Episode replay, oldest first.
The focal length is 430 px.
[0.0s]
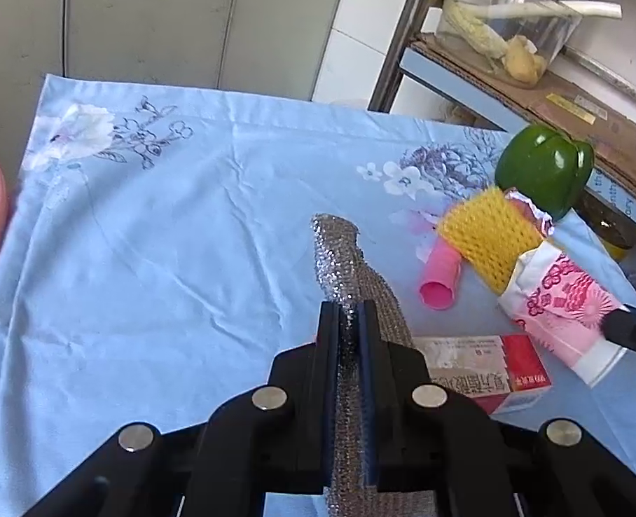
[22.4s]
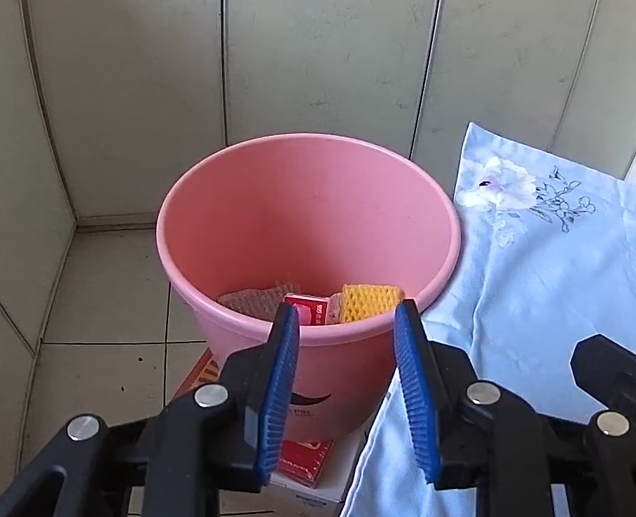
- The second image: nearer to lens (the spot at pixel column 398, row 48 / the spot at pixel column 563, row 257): spot at pixel column 563, row 257
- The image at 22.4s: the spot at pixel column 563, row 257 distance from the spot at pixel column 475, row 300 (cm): 10.4
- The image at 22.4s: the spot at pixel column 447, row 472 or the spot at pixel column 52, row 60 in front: spot at pixel column 447, row 472
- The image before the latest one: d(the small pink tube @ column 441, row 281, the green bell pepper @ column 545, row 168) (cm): 17.4
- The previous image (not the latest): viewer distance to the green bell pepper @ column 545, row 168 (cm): 34.4
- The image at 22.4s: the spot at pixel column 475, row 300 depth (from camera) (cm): 27.0
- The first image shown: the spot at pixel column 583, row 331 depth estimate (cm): 22.2
